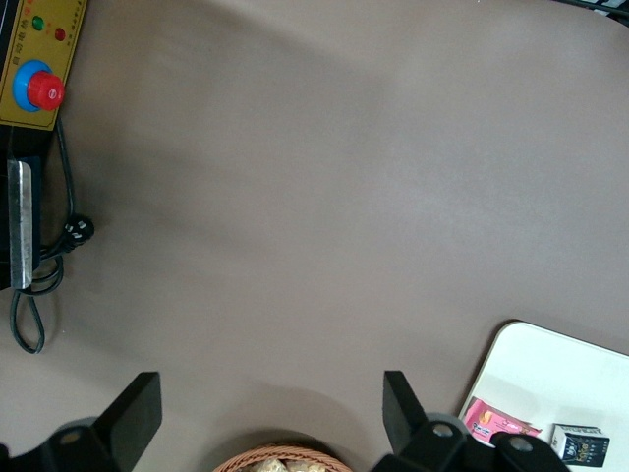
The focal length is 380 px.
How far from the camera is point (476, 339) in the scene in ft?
1.73

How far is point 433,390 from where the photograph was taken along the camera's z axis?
546mm

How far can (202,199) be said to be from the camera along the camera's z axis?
510 millimetres

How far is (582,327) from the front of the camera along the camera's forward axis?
0.52 meters

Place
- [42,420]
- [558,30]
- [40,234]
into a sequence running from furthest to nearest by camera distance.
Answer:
[42,420]
[40,234]
[558,30]

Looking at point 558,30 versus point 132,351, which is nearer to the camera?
point 558,30

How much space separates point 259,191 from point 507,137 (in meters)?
0.33

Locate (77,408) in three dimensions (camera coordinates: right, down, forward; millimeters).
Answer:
(-379, 264, 598)

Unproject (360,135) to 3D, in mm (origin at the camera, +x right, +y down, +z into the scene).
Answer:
(55, -136, 491)

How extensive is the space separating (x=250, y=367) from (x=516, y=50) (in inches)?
21.47

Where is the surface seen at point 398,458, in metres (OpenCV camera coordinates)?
(0.018, 0.049, 0.085)

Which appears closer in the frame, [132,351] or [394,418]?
[394,418]

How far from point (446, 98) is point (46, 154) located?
1.724ft

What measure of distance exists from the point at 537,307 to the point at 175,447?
0.57 m

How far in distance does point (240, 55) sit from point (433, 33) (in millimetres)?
242

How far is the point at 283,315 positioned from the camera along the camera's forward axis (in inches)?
21.02

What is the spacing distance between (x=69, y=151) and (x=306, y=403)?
0.48 metres

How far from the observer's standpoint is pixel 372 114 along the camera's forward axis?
0.48 m

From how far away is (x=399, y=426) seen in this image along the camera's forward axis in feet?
0.37

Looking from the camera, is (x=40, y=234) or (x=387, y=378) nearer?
(x=387, y=378)

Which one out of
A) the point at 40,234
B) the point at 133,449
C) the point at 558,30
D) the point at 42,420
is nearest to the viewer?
the point at 133,449

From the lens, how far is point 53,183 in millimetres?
513

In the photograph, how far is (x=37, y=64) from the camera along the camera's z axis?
1.395 feet
